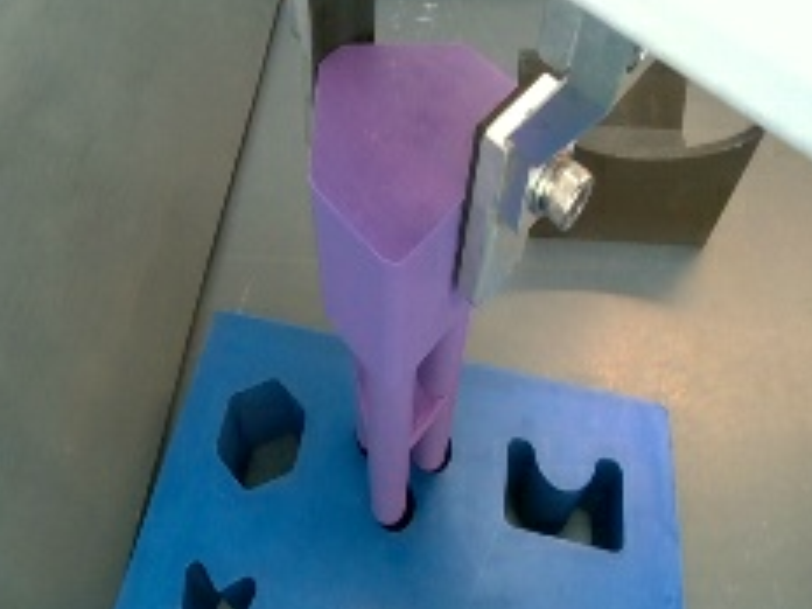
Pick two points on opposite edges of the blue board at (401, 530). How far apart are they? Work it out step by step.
Physical span ≈ 23.2 cm
Edge pixels: (145, 530), (677, 530)
Span in pixels = 677 - 145 = 532 px
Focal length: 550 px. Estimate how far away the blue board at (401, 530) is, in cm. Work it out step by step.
Distance from the camera = focal length · physical span / span in pixels = 550 · 23.2 / 532 = 24.0 cm
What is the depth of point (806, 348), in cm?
32.4
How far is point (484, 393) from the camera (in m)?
0.265
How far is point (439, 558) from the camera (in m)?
0.233
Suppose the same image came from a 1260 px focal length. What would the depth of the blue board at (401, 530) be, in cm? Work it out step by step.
Distance from the camera = focal length · physical span / span in pixels = 1260 · 23.2 / 532 = 54.9 cm
